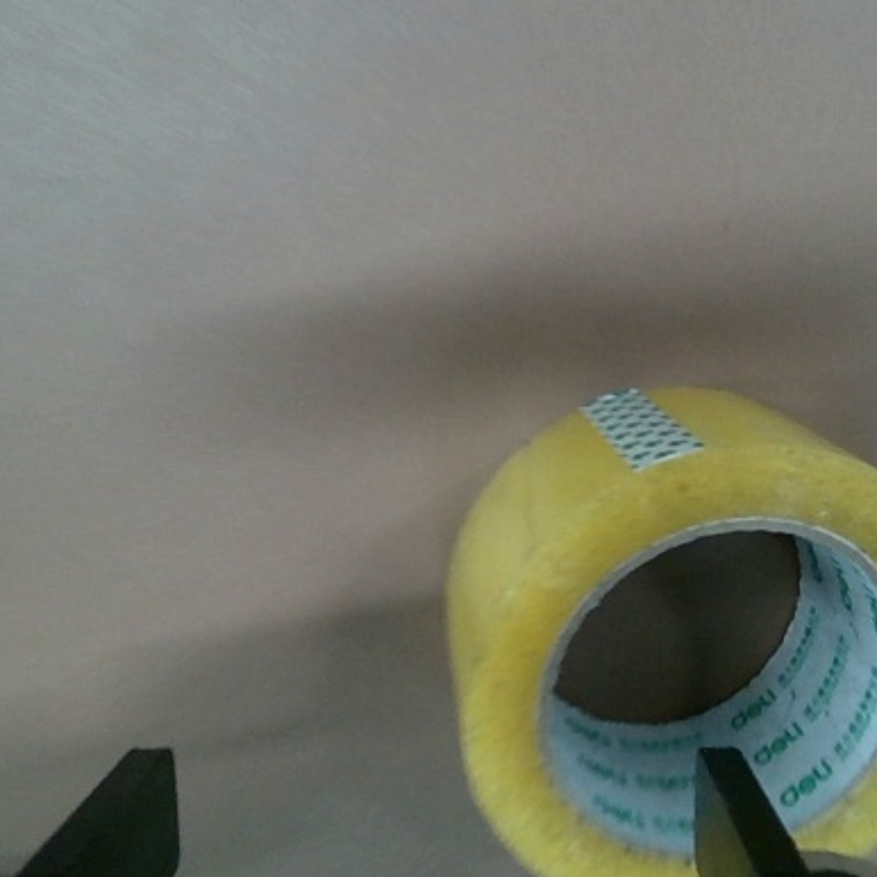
| jaw alignment to the tape near column 510, row 632 | Right by 0.013 meters and up by 0.030 meters. |
| depth at the tape near column 510, row 632 | 0.150 meters. |
